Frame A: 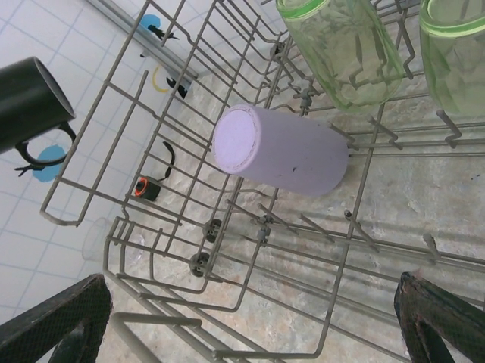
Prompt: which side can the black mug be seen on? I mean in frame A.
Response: left

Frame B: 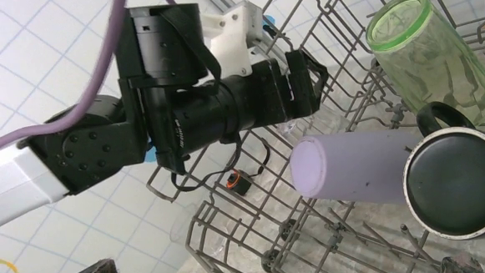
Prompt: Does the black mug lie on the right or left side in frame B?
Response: right

